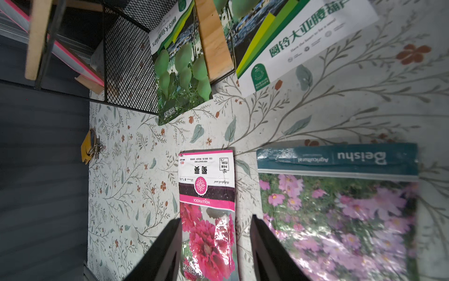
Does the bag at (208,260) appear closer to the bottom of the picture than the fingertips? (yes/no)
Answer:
Yes.
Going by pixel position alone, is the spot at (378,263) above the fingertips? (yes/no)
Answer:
No.
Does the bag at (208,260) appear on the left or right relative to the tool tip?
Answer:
That's left.
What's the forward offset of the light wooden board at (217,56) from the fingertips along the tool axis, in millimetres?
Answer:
Roughly 166 millimetres.
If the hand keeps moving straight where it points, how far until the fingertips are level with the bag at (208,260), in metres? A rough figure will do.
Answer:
Approximately 0.06 metres.
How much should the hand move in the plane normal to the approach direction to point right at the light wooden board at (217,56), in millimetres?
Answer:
The gripper should go 2 millimetres to the left and 85 millimetres up.
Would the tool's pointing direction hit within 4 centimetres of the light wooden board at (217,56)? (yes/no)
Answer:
No
